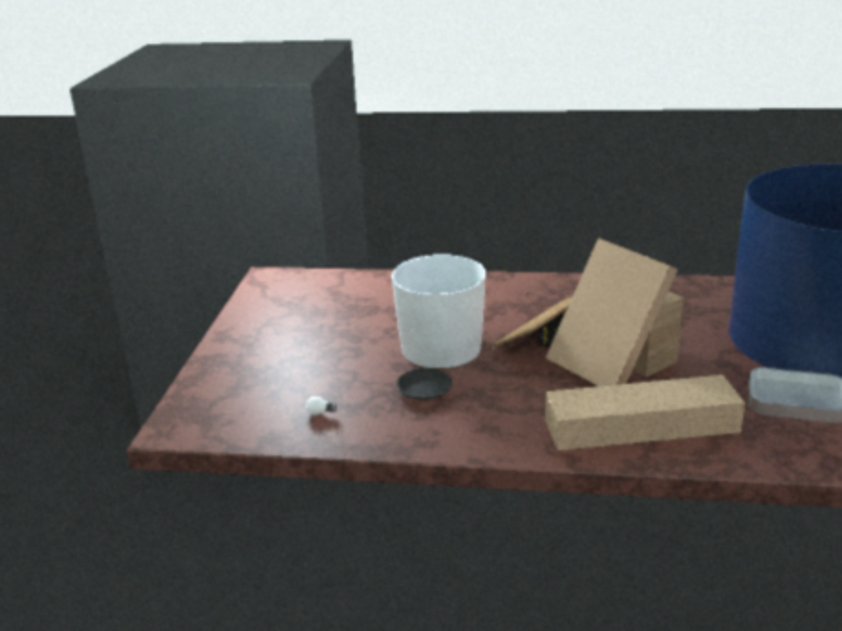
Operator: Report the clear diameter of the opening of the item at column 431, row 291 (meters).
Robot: 0.12
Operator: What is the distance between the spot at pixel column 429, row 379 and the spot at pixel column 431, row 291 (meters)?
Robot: 0.15
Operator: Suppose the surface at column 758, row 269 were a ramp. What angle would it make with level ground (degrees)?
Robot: 90
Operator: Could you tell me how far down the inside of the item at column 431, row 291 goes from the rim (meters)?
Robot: 0.11
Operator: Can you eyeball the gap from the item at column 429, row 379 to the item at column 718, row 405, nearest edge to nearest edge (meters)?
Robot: 0.12
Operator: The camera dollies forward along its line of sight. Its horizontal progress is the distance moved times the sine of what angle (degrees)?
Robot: 63
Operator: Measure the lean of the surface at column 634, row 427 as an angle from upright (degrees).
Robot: 0
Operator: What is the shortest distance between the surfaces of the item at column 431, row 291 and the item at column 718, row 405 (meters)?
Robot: 0.16
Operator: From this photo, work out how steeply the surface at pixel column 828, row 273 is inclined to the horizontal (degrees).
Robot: 90
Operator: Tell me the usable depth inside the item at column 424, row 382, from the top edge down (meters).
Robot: 0.01
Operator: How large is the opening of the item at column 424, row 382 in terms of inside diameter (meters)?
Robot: 0.07
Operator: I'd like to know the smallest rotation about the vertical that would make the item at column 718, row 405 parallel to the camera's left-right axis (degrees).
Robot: 7
